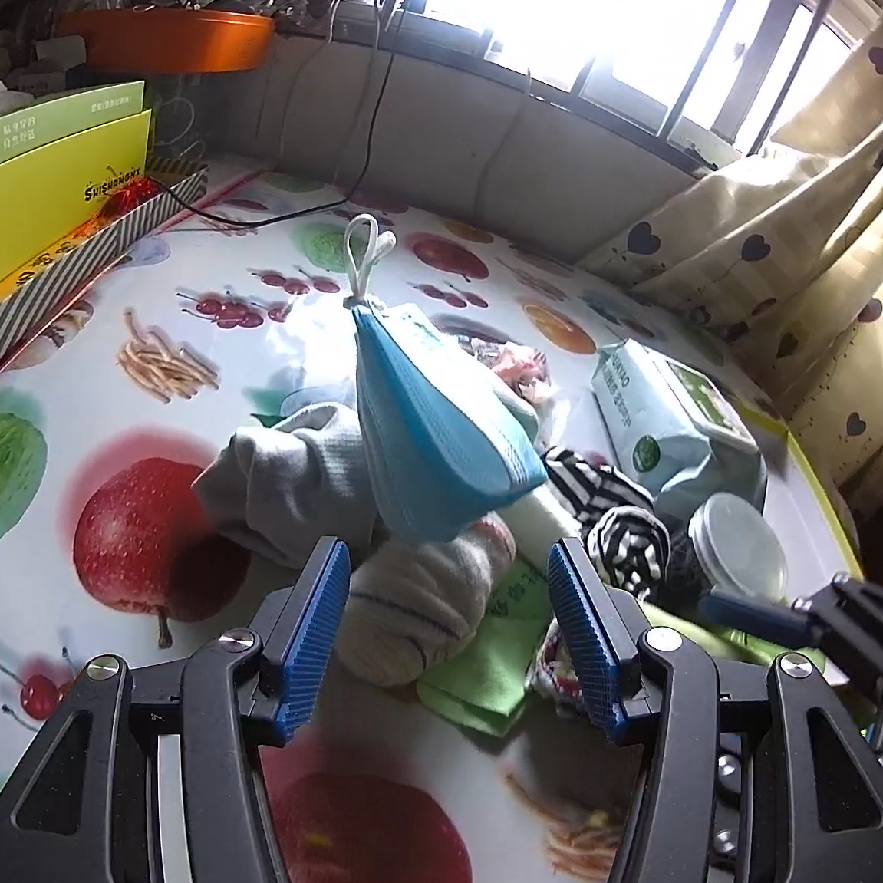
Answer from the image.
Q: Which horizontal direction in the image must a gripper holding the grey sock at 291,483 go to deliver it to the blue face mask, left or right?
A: right
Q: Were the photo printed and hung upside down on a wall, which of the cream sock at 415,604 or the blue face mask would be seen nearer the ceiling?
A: the cream sock
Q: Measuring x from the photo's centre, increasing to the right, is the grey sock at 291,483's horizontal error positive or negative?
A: negative
